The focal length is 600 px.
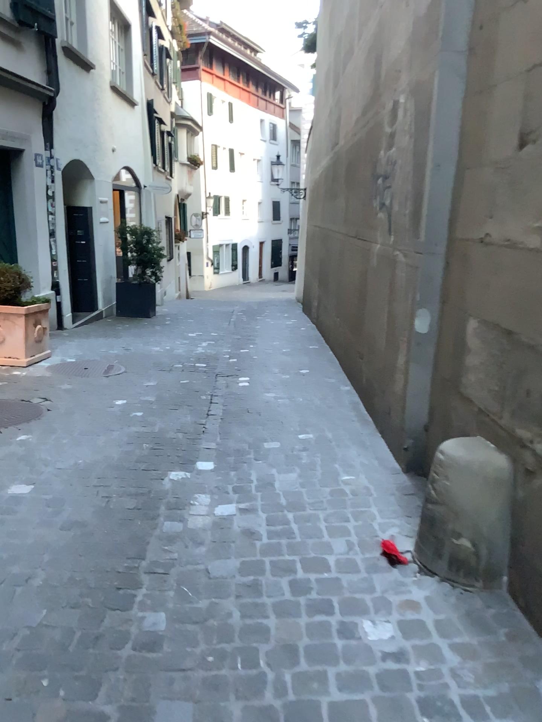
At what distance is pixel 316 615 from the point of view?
1980 mm

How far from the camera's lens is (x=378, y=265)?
13.5 feet

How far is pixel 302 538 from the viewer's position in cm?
248

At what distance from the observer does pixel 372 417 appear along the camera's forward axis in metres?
4.04

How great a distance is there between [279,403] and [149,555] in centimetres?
233

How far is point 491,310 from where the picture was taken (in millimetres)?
2312

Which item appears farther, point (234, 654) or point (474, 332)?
point (474, 332)

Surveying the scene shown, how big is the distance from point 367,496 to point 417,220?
1.38 meters

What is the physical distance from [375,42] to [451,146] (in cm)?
208

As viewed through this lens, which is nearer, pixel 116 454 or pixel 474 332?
pixel 474 332

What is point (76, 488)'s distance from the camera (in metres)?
2.93

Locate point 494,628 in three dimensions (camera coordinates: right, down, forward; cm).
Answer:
(72, 88, 191)

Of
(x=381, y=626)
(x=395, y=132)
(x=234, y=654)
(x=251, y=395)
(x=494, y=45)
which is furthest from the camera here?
(x=251, y=395)

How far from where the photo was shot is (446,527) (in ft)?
7.11

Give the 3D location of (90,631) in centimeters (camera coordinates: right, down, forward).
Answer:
(-56, 87, 188)

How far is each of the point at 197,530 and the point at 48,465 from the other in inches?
43.1

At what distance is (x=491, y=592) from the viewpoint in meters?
2.09

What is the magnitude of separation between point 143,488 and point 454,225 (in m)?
1.94

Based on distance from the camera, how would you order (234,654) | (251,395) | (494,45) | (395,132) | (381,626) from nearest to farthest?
(234,654)
(381,626)
(494,45)
(395,132)
(251,395)

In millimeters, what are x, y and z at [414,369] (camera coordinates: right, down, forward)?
(729, 82, 3014)

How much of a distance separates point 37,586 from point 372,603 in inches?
46.0

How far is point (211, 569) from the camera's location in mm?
2264
